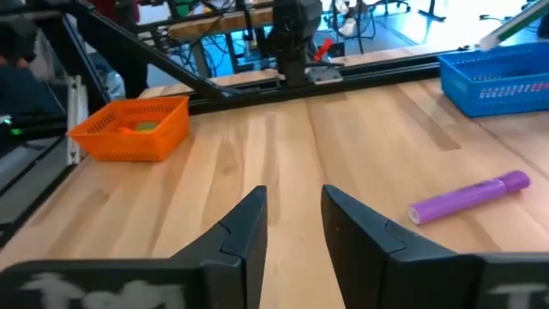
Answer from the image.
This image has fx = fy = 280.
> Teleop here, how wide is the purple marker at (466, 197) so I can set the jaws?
Roughly 1.8 centimetres.
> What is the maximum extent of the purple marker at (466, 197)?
Around 11.9 centimetres, longest side.
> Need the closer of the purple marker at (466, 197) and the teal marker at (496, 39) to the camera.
It's the purple marker.
